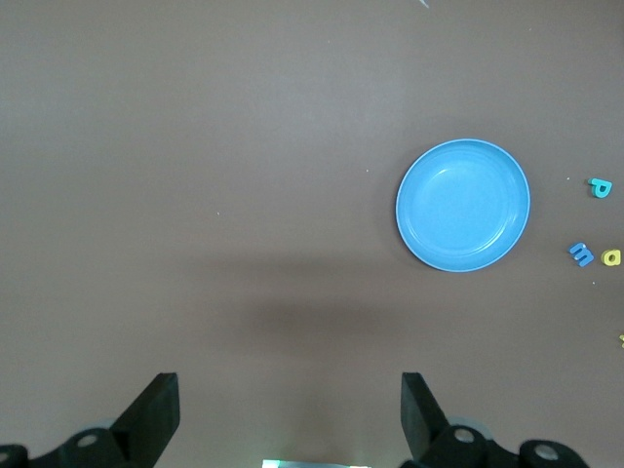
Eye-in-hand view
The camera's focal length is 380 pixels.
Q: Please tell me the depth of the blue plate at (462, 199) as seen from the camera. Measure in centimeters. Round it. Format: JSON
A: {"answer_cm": 57}
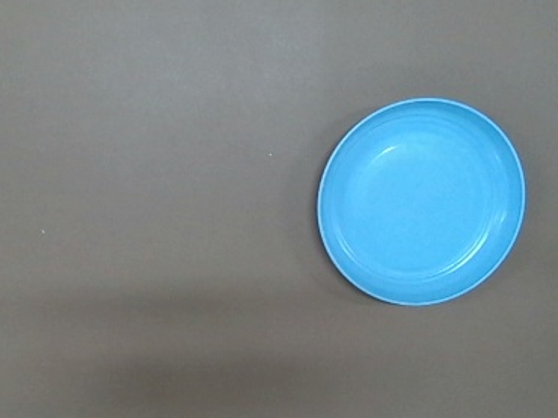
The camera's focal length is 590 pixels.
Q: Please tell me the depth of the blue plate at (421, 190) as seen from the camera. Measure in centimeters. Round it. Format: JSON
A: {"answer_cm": 57}
